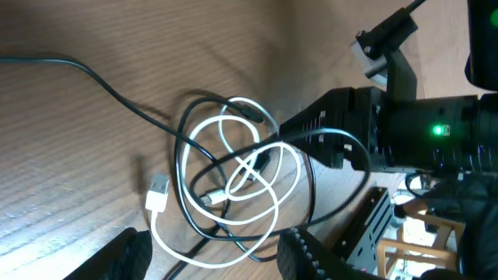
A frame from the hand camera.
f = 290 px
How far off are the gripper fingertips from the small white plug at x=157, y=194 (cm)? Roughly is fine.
12 cm.
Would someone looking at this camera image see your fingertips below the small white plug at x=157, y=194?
Yes.
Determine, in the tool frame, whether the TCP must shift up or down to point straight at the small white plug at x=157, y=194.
Down.
